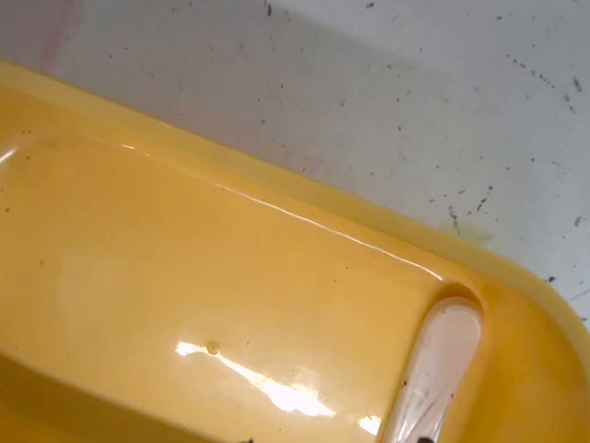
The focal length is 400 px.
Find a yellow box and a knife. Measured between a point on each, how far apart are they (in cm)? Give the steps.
Yellow box: pixel (137, 262), depth: about 16.9 cm
Knife: pixel (429, 402), depth: about 16.5 cm
Offset across the image: about 13.5 cm
Depth offset = 16.9 - 16.5 = 0.4 cm
Straight-line distance = sqrt(offset across the image^2 + depth offset^2) = sqrt(13.5^2 + 0.4^2) = 13.5 cm
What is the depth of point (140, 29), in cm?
15.6
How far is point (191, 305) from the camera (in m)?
0.17
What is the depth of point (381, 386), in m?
0.17
